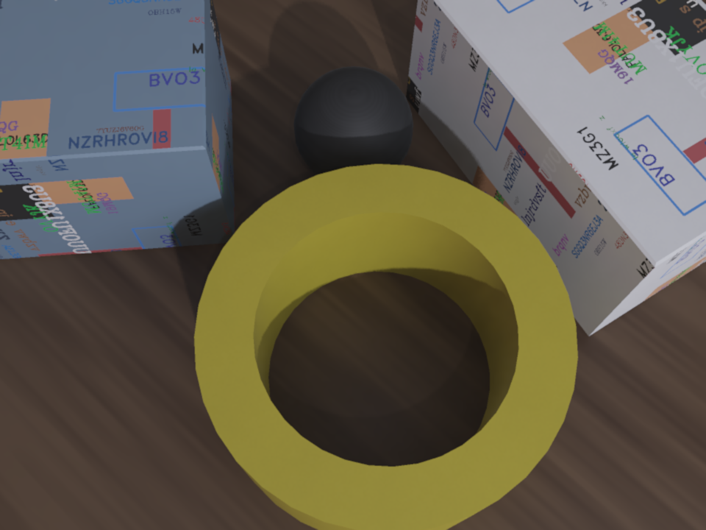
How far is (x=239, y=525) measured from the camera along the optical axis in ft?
0.815

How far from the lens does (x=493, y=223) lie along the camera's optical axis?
0.237 meters

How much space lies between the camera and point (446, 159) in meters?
0.301

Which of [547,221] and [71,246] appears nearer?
[547,221]

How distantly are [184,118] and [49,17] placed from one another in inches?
2.28

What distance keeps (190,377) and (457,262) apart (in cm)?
9.9

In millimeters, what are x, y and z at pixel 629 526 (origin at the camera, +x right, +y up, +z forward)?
(89, -84, 249)

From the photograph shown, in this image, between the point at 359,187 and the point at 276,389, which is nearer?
the point at 359,187

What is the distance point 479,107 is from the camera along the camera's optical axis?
0.848 ft

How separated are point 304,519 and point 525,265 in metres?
0.099

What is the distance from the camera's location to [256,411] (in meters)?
0.214

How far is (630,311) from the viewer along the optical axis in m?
0.278

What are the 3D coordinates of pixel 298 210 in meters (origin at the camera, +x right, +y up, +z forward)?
(-0.016, 0.017, 0.238)

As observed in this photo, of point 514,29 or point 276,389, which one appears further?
point 276,389

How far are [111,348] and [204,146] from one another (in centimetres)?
8.8

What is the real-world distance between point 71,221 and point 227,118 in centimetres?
6.8

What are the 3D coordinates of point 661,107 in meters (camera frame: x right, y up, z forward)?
(0.092, 0.047, 0.234)

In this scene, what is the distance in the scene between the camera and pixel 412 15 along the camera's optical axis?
1.073ft

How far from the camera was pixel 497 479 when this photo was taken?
0.208 metres

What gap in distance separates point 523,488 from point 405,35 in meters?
0.184

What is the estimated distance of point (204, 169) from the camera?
0.773 feet
